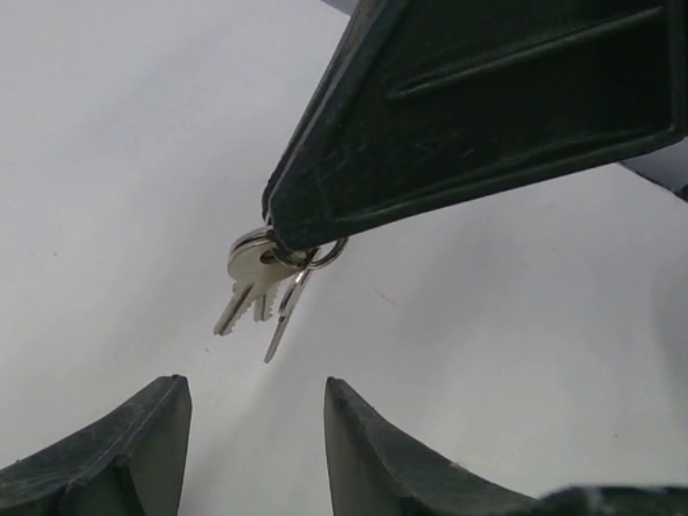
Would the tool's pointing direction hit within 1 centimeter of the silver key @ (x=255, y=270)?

no

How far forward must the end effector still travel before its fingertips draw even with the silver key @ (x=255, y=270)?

1.5 centimeters along the approach axis.

